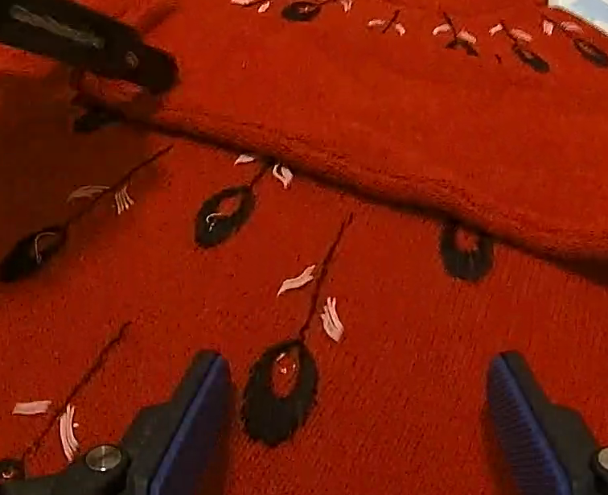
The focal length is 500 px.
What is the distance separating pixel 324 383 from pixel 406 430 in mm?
25

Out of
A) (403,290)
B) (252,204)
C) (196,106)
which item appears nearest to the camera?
(403,290)

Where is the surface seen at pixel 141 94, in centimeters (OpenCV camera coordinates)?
(-7.1, -6.4, 19.7)

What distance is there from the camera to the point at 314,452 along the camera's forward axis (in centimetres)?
11.4

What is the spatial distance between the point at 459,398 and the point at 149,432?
81 millimetres

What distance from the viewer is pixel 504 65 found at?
224mm

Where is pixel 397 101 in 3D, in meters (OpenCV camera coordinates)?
(0.039, -0.062, 0.200)

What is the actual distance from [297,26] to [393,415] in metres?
0.204

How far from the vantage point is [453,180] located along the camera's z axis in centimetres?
16.6

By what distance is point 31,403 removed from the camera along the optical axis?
11.8 centimetres

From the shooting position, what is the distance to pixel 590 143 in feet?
0.578

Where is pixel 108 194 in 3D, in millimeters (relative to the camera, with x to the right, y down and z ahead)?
(-72, -19, 170)

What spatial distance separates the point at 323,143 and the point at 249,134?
28 millimetres

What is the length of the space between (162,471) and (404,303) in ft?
0.295

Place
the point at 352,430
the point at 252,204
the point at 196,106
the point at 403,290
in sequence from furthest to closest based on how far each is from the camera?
the point at 196,106, the point at 252,204, the point at 403,290, the point at 352,430

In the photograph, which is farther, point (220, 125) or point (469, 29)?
point (469, 29)

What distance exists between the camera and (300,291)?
146mm

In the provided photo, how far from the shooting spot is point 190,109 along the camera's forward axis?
191 millimetres

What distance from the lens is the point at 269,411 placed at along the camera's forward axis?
12.1 cm

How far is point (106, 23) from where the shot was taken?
0.434 ft

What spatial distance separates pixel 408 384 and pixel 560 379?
0.149 ft

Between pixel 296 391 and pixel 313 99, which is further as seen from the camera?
pixel 313 99

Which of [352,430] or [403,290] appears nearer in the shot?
[352,430]
